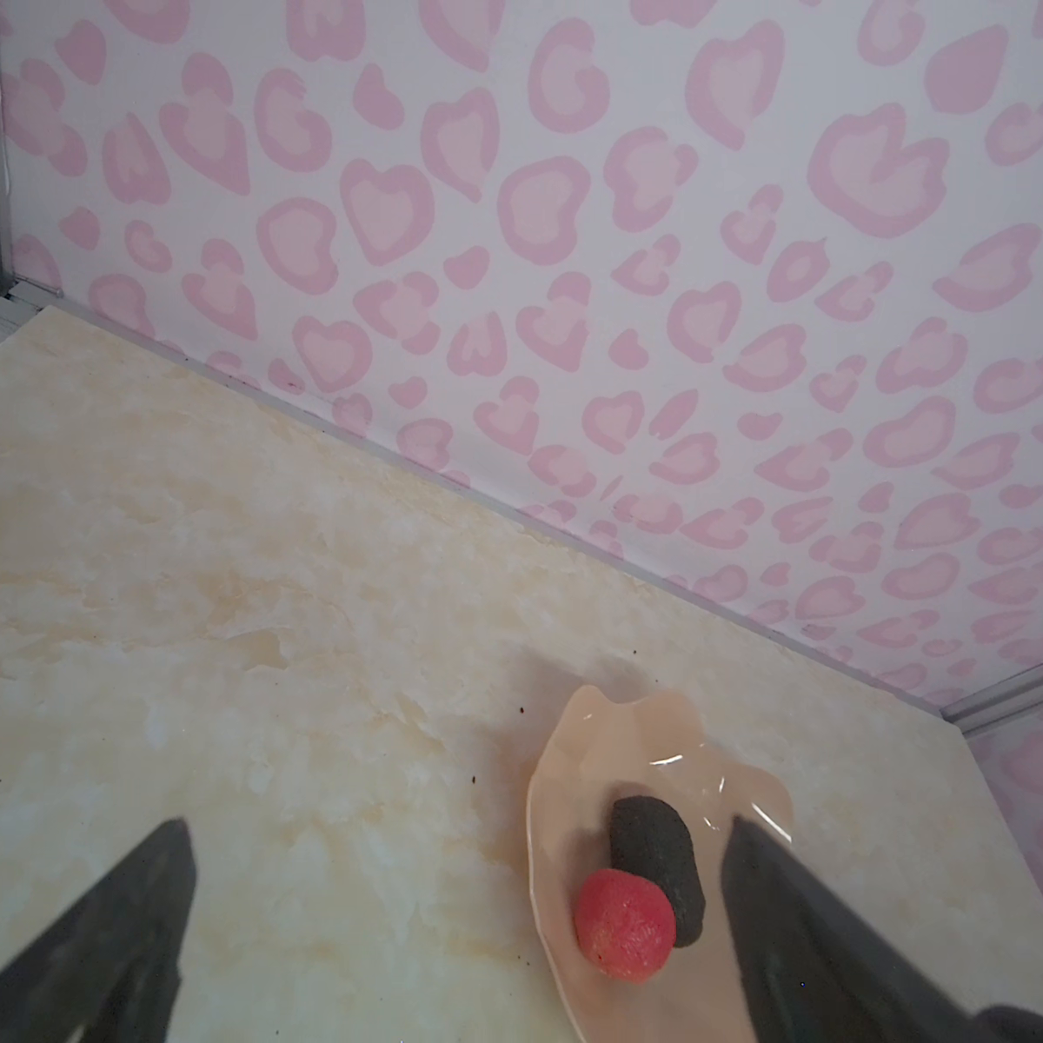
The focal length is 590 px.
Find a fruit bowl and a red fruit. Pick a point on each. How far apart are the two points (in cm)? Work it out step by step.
Fruit bowl: at (622, 747), depth: about 44.3 cm
Red fruit: at (622, 910), depth: about 34.0 cm
Offset across the image: about 5.9 cm
Depth offset = 44.3 - 34.0 = 10.3 cm
Distance = sqrt(offset across the image^2 + depth offset^2) = sqrt(5.9^2 + 10.3^2) = 11.9 cm
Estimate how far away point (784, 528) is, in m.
0.618
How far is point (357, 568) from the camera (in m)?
0.475
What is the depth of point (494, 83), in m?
0.395
